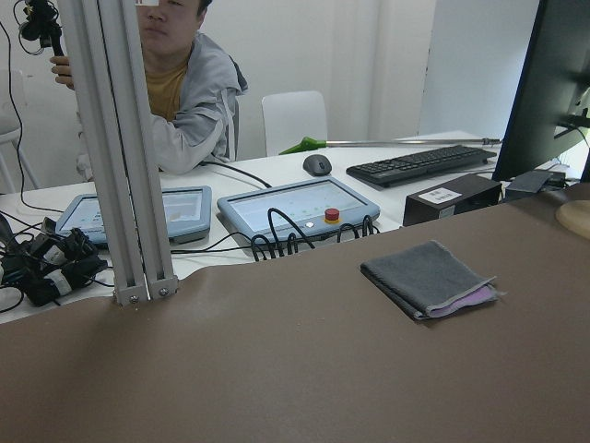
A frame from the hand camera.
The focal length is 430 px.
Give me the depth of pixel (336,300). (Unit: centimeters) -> 50.5 cm or so.
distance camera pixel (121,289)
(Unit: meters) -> Roughly 0.479 m.
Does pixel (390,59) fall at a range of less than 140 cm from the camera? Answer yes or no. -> no
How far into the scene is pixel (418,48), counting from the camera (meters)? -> 2.016 m or so.
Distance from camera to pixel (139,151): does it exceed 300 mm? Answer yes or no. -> yes
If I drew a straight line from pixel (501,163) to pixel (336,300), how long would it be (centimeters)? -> That's roughly 42.8 cm.
